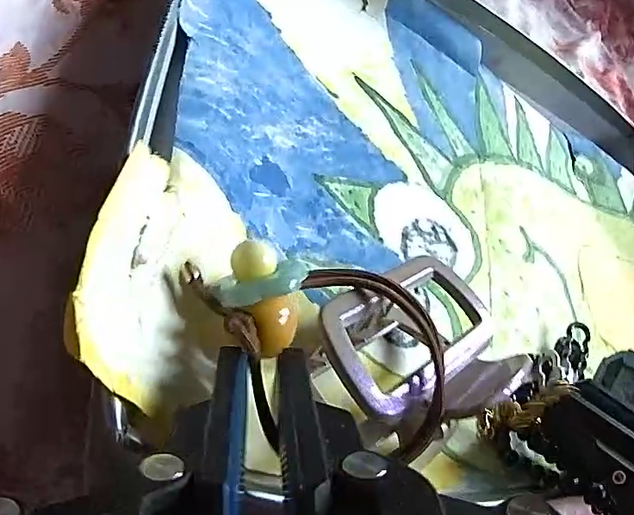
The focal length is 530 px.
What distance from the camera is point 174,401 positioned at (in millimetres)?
106

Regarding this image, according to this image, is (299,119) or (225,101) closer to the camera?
(225,101)

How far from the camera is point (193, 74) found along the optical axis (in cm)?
16.7

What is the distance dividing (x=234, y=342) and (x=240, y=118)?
0.280ft

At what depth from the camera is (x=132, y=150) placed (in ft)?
0.382

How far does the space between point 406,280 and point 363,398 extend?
0.151ft

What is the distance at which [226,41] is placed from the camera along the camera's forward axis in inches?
7.35

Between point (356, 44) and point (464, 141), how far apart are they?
7.3 centimetres

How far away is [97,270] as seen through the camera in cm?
9.6

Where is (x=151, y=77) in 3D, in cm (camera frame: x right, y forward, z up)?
(-4.5, 13.4, 4.9)

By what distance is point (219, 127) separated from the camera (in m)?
0.167

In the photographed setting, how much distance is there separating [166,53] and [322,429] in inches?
4.83

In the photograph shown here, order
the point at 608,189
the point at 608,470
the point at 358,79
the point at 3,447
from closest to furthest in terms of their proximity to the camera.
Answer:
the point at 3,447 < the point at 608,470 < the point at 358,79 < the point at 608,189

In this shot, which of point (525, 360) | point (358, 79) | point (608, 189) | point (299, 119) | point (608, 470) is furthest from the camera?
point (608, 189)

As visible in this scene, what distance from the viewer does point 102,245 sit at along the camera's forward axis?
9.9cm

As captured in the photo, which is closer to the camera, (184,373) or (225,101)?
(184,373)

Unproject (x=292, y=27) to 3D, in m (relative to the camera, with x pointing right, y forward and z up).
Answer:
(-0.009, 0.222, 0.103)

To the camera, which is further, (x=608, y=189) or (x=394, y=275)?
(x=608, y=189)

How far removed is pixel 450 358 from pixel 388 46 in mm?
184

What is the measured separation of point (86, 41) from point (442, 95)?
0.592ft

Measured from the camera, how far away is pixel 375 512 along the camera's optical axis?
67mm

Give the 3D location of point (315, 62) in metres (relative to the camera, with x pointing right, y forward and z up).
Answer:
(0.001, 0.223, 0.086)

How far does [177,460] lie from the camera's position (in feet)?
0.247
